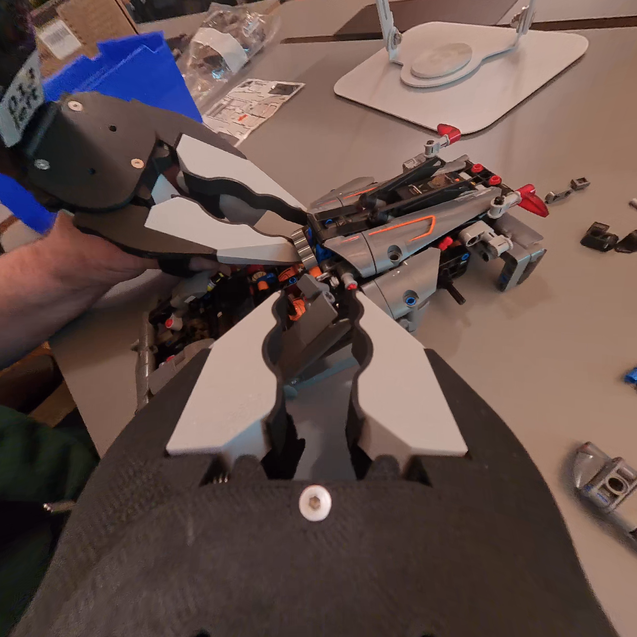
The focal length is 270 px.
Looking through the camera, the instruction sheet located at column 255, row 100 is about 41 cm away.
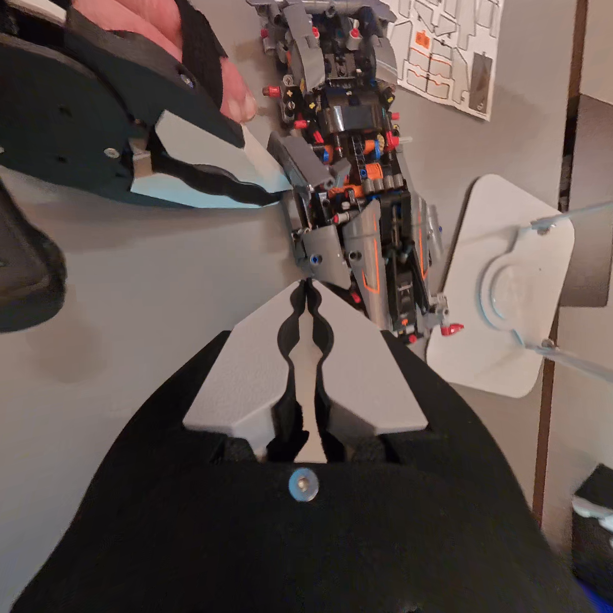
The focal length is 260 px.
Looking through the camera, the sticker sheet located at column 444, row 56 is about 25 cm away.
